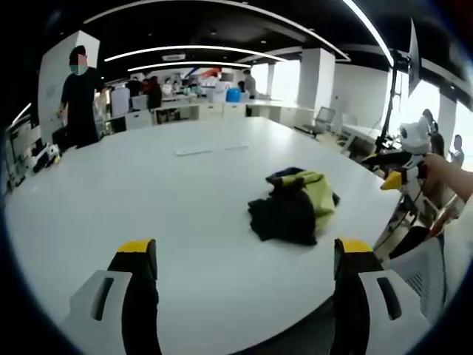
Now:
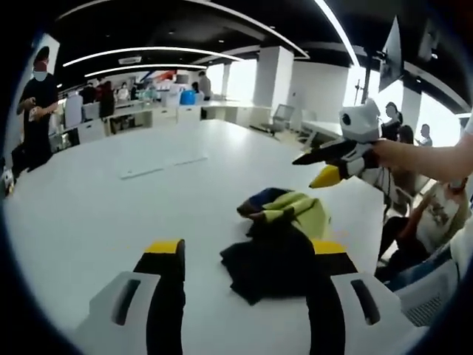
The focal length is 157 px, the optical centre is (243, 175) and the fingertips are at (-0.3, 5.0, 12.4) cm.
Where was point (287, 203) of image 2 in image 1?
[300, 175]
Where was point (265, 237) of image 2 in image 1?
[281, 195]
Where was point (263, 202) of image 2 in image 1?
[284, 174]
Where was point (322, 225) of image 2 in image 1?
[323, 194]
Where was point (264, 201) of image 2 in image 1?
[285, 174]
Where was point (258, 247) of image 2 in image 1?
[275, 202]
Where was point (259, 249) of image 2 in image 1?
[275, 203]
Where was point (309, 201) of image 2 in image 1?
[316, 176]
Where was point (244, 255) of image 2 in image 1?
[264, 206]
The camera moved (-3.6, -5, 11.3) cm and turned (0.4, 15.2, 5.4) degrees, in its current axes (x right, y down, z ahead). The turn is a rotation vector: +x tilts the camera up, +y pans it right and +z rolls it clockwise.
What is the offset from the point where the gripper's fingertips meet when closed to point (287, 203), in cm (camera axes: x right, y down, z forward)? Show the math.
In image 1: (300, 175)
Lens distortion: too large to triangulate
Depth: about 25.2 cm
Right of the camera: about 7.3 cm
Down from the camera: about 4.7 cm
From the fingertips = (right, down, depth) - fingertips = (7.3, 4.7, 25.2) - (-0.3, 5.0, 12.4) = (7.6, -0.3, 12.8) cm
Between the fingers? no
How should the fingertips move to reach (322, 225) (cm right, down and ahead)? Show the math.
In image 1: (323, 194)
Lens distortion: significant, but it mostly cancels in the depth
Without the rotation = (323, 194) rotated by (-0.4, -15.2, -5.4) degrees = (277, 188)
Disparity in x = 277 - 322 = -45 px
Pixels from centre = 277 - 243 = 34 px
Depth = (focal length * move right - pixels from centre * move ahead) / disparity = (157 * (-3.6) - 34 * 11.3) / (-45) = (-565.2 - 384.2) / (-45) = -949.4 / (-45) = 21.1 cm
Right of the camera: about 12.2 cm
Down from the camera: about 7.8 cm
From the fingertips = (right, down, depth) - fingertips = (12.2, 7.8, 21.1) - (-0.3, 5.0, 12.4) = (12.5, 2.8, 8.7) cm
Between the fingers? no
